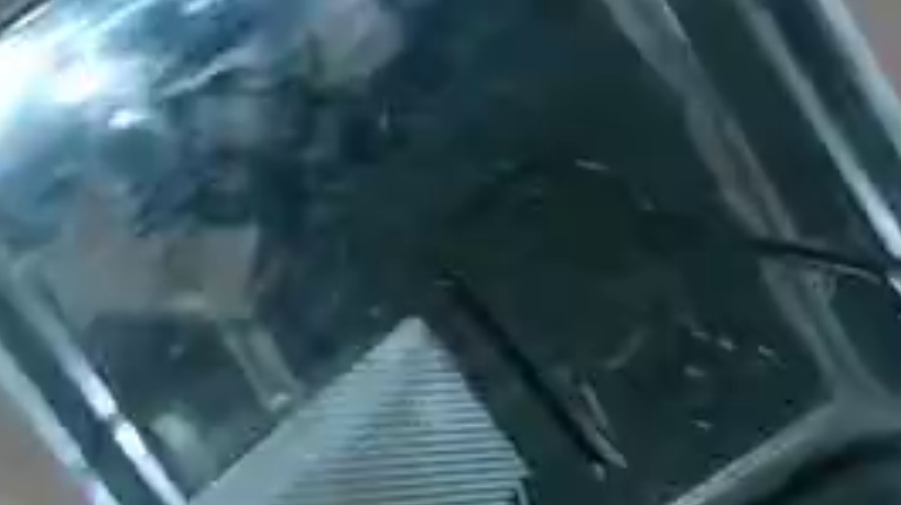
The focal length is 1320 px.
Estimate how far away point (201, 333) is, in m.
0.32
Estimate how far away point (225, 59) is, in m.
0.31
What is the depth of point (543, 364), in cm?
32.3
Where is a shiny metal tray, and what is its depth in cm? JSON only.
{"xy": [455, 8], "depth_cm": 31.2}
